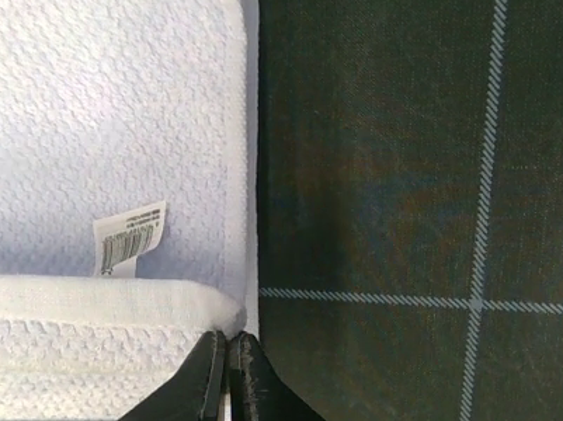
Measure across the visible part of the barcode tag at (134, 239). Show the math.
Real span ≈ 2.3 cm
Opposite edges: (96, 241), (161, 239)
Span in the image = sqrt((161 - 96)^2 + (241 - 239)^2) = 65 px
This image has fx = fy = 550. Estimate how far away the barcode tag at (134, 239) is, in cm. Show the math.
Distance = focal length * real span / span in the image = 550 * 2.3 / 65 = 19.5 cm
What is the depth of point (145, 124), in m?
0.174
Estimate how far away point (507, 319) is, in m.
0.166
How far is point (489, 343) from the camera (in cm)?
16.9
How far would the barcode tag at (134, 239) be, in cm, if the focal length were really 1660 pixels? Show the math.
Distance = focal length * real span / span in the image = 1660 * 2.3 / 65 = 58.7 cm
